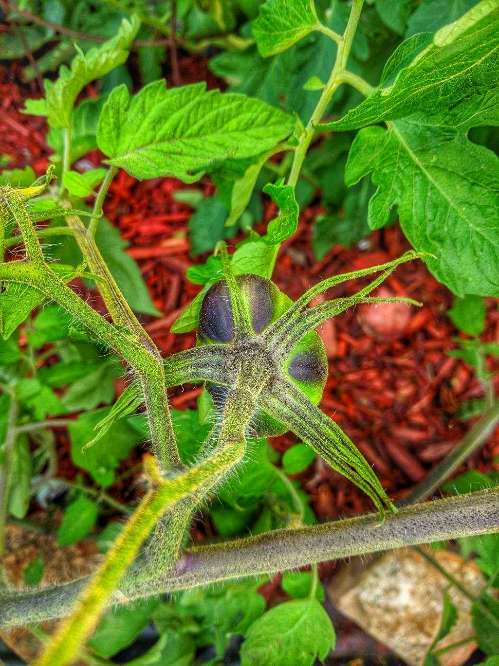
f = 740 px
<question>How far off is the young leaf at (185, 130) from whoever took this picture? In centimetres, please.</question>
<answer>24.1</answer>
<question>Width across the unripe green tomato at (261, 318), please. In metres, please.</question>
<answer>0.042</answer>
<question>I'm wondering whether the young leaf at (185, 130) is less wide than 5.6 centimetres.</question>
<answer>yes</answer>
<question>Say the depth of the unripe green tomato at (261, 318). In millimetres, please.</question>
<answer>198</answer>
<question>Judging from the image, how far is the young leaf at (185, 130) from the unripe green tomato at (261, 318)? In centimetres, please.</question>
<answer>7.9</answer>
